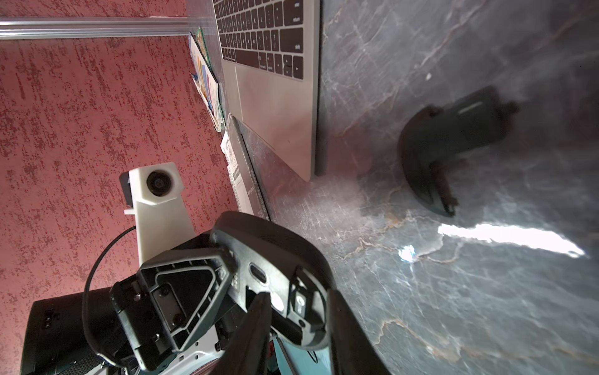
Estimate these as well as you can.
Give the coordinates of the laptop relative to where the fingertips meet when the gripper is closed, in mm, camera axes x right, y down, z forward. (-27, -193, 116)
